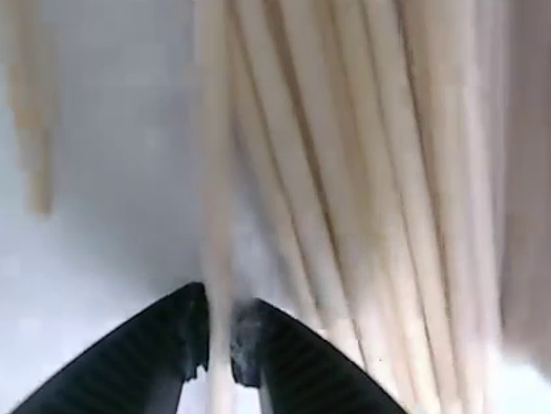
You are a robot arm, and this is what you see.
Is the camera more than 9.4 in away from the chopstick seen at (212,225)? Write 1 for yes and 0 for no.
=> 0
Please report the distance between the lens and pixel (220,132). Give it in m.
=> 0.117 m
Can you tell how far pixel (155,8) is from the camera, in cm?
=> 11.0 cm
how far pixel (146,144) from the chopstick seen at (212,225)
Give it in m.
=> 0.021 m
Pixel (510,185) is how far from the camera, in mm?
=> 127 mm
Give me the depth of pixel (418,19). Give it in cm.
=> 11.3 cm
